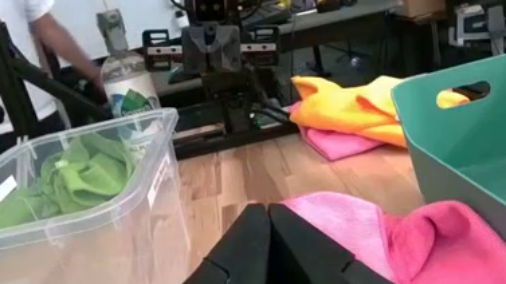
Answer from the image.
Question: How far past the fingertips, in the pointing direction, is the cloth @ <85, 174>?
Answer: Looking down the gripper's axis, the fingertips are behind the cloth @ <85, 174> by 13.2 inches.

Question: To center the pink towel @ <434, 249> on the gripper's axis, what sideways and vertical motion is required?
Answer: In the gripper's frame, pointing the fingers straight at the pink towel @ <434, 249> calls for a shift of 6.1 inches to the right and 5.7 inches down.

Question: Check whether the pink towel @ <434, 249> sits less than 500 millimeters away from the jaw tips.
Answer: Yes

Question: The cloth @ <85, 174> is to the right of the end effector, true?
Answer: No

